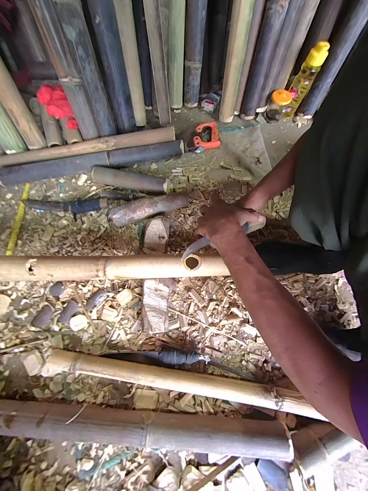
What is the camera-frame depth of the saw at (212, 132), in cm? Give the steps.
Edges: (187, 141), (261, 123)
Real size across the view ≈ 32.2 cm
Size in the image = √((261 - 187)² + (141 - 123)²) = 76 px
Focal length ≈ 160 px
Distance = focal length · real size / size in the image = 160 · 32.2 / 76 = 67.8 cm
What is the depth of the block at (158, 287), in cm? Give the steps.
Edges: (157, 217), (156, 334)
Real size across the view ≈ 34.4 cm
Size in the image = √((157 - 156)² + (334 - 217)²) = 117 px
Distance = focal length · real size / size in the image = 160 · 34.4 / 117 = 47.0 cm
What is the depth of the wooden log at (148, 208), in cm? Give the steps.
Edges: (108, 218), (188, 194)
Real size across the view ≈ 27.3 cm
Size in the image = √((188 - 108)² + (218 - 194)²) = 84 px
Distance = focal length · real size / size in the image = 160 · 27.3 / 84 = 52.0 cm
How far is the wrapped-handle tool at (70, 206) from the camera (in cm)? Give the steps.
Edges: (25, 205), (106, 203)
Real size across the view ≈ 28.1 cm
Size in the image = √((106 - 25)² + (205 - 203)²) = 81 px
Distance = focal length · real size / size in the image = 160 · 28.1 / 81 = 55.5 cm
